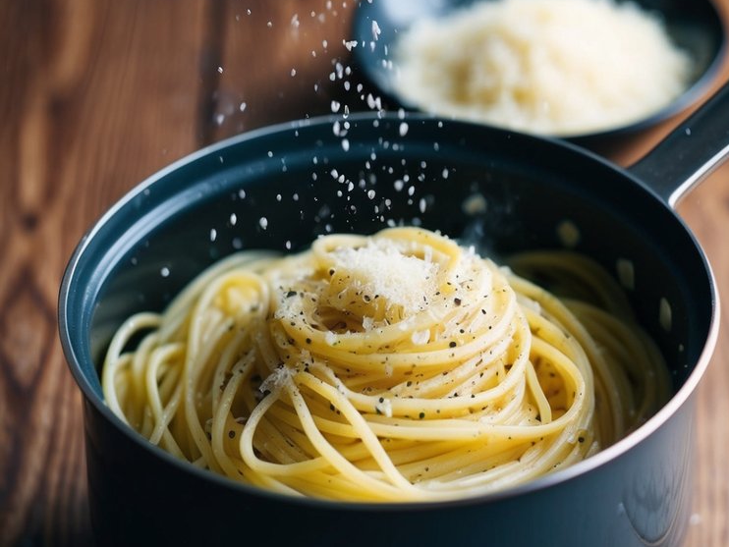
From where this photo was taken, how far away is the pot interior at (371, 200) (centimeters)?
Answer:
The depth is 64.4 cm.
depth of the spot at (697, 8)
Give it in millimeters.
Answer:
Its depth is about 812 mm.
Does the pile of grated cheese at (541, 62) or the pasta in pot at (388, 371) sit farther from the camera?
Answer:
My answer is the pile of grated cheese.
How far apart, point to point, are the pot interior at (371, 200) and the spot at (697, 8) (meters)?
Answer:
That's roughly 0.216 m.
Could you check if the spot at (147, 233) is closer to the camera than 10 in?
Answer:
no
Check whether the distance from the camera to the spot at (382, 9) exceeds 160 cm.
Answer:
no
